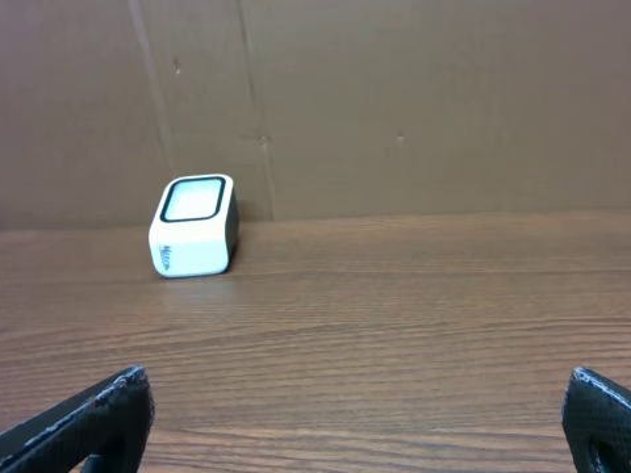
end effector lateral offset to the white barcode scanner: 0.19 m to the left
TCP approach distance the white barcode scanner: 0.37 m
